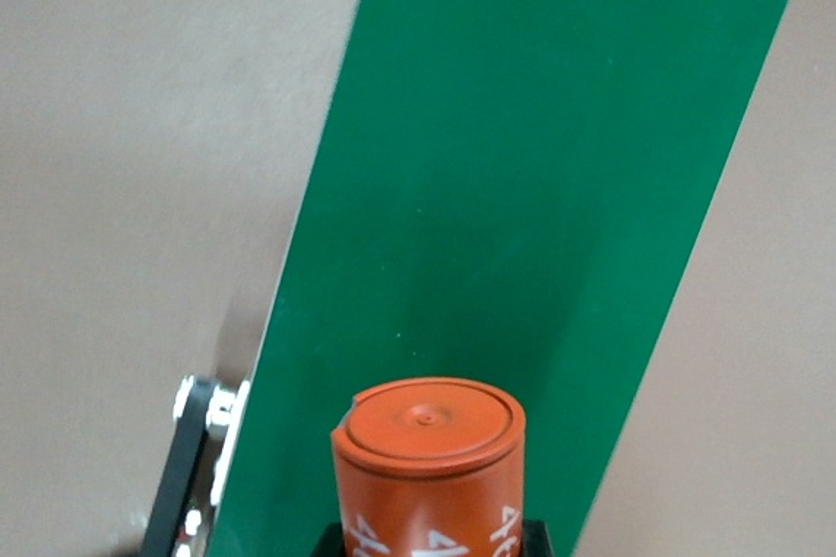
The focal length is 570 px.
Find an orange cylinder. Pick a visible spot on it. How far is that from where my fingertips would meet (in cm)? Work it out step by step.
Where the fingertips would meet: pixel (436, 552), depth ≈ 16.4 cm
Orange cylinder: pixel (427, 448), depth ≈ 11.8 cm
Ahead = object depth − fingertip depth = 11.8 − 16.4 = -4.6 cm
Right of the fingertips ≈ 0.1 cm
Down from the fingertips ≈ -3.9 cm
Total distance = √(ahead² + right² + down²) = √((-4.6)² + 0.1² + (-3.9)²) = 6.0 cm
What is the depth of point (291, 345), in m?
0.203
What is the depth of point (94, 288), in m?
0.245
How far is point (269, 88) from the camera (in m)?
0.243
